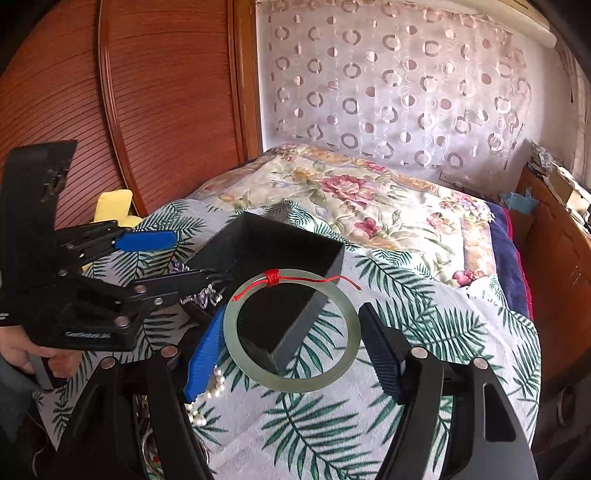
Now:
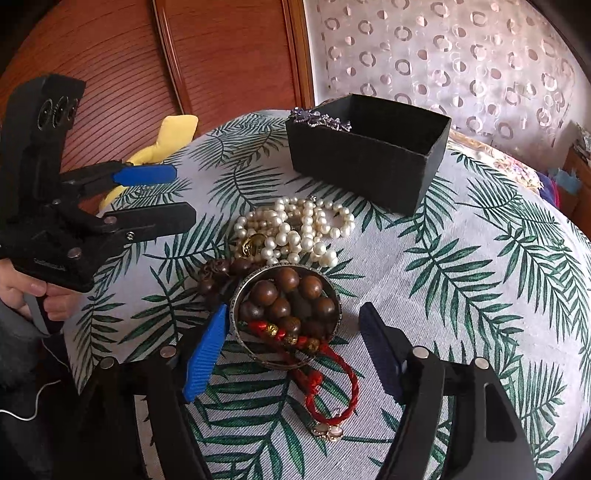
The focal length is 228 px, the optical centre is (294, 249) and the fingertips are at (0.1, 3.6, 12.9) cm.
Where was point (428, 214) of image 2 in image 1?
[297, 369]
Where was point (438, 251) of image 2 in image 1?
[297, 410]
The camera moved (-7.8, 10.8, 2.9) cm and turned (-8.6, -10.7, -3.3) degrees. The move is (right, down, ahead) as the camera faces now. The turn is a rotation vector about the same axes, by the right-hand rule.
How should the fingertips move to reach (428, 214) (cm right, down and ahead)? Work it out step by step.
In image 1: (297, 369)
Lens distortion: too large to triangulate
Estimated depth: about 16.4 cm
Right of the camera: about 11.1 cm
Down from the camera: about -2.9 cm
Offset = (right, down, depth) - fingertips = (11.1, -2.9, 16.4) - (0.1, 3.6, 12.9) = (11.0, -6.5, 3.5) cm
Between the fingers? no
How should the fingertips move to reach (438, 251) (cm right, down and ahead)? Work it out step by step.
In image 1: (297, 410)
Lens distortion: too large to triangulate
Estimated depth: about 14.2 cm
Right of the camera: about 10.5 cm
Down from the camera: about 0.2 cm
Offset = (right, down, depth) - fingertips = (10.5, 0.2, 14.2) - (0.1, 3.6, 12.9) = (10.4, -3.4, 1.3) cm
Between the fingers? no
